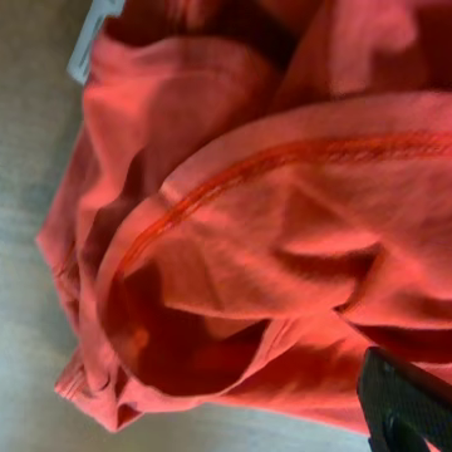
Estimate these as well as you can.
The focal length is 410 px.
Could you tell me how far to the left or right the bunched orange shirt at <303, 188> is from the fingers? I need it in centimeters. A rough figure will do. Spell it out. Right four centimetres.
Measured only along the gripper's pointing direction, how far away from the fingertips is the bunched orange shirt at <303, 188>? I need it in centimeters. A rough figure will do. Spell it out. Three centimetres.
